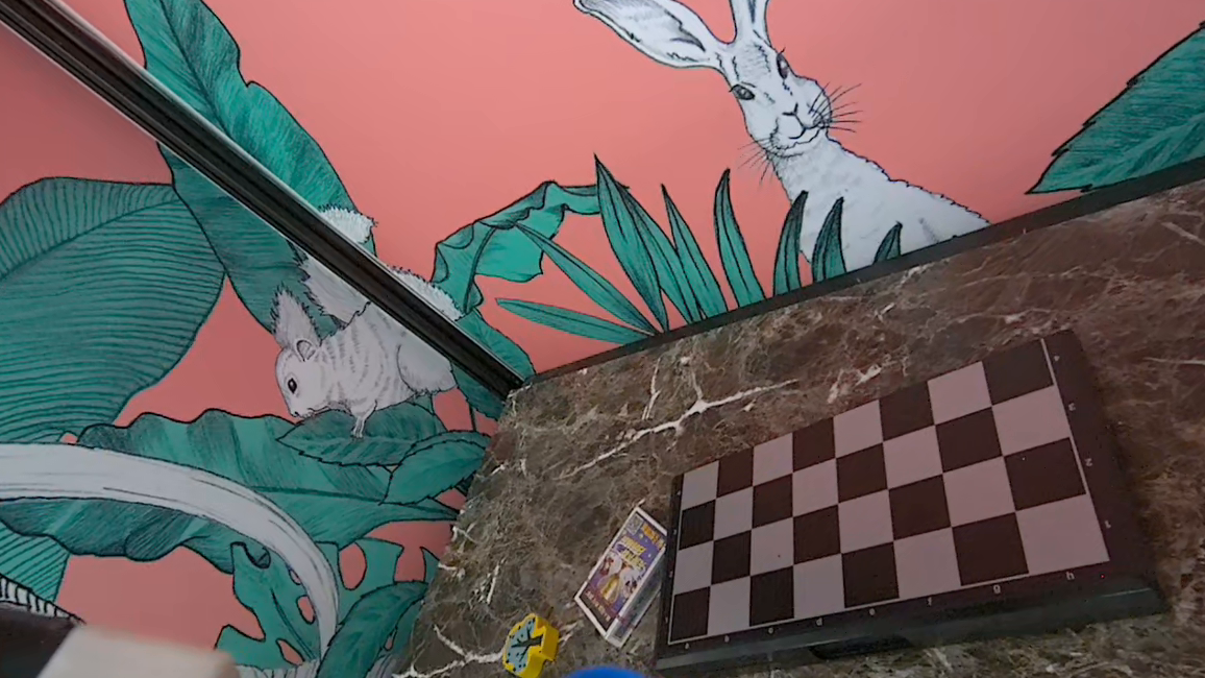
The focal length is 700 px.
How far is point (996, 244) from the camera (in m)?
0.488
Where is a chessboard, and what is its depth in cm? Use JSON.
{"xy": [936, 519], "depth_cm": 38.3}
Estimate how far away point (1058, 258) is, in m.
0.448
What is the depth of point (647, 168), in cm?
60.7
